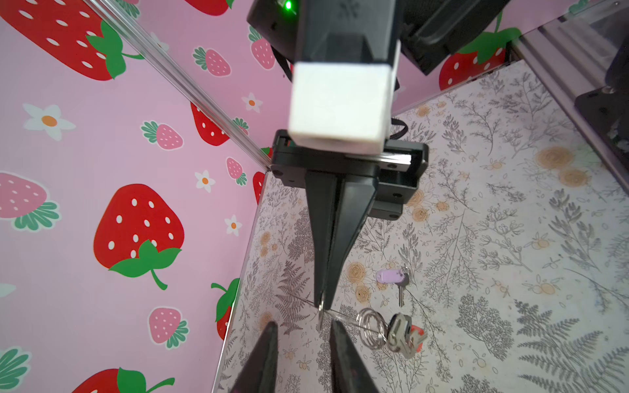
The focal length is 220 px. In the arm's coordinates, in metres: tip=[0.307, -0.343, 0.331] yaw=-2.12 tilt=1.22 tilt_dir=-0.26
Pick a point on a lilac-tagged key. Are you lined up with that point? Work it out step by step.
Lilac-tagged key: pixel (390, 276)
Where the gripper would land if lowered straight down: (446, 369)
Error right in the image ≈ -0.045 m
Error up in the image ≈ 0.131 m
Image right, in the arm's axes = (cos(yaw), sin(yaw)) = (cos(-2.12), sin(-2.12)) = (-0.522, -0.853)
Image up, in the arm's axes = (-sin(yaw), cos(yaw)) = (0.853, -0.522)
Move = error right × image right + error up × image up = -0.045 × (-0.522, -0.853) + 0.131 × (0.853, -0.522) = (0.135, -0.030) m
Target = tip + move = (0.307, -0.343) + (0.135, -0.030) = (0.442, -0.373) m
Distance to move = √(0.135² + (-0.030)²) = 0.138 m
Lined up (within 0.02 m)? 0.138 ≥ 0.02, so no
